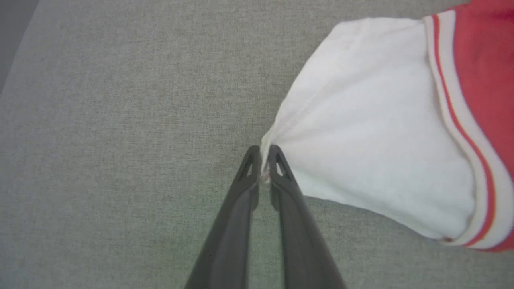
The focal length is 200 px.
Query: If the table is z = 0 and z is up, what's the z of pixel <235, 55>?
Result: It's 0.0 centimetres up.
